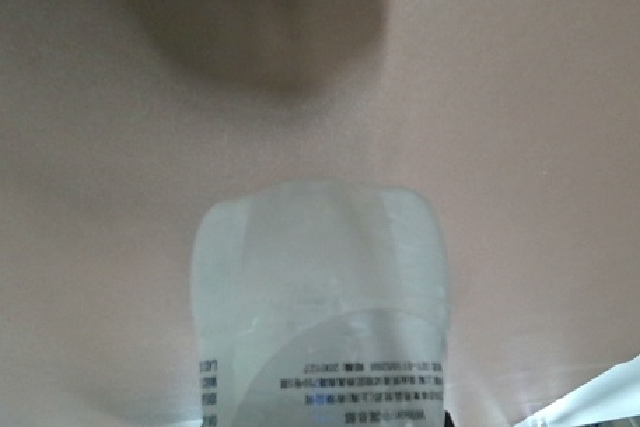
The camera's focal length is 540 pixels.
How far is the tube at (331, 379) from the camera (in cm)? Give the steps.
Actual span: about 5.1 cm
Opposite edges: (199, 379), (443, 379)
Apparent span = 443 - 199 = 244 px
Depth = focal length * actual span / apparent span = 540 * 5.1 / 244 = 11.3 cm
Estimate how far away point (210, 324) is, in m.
0.118
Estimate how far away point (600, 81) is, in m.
0.201
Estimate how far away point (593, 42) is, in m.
0.182
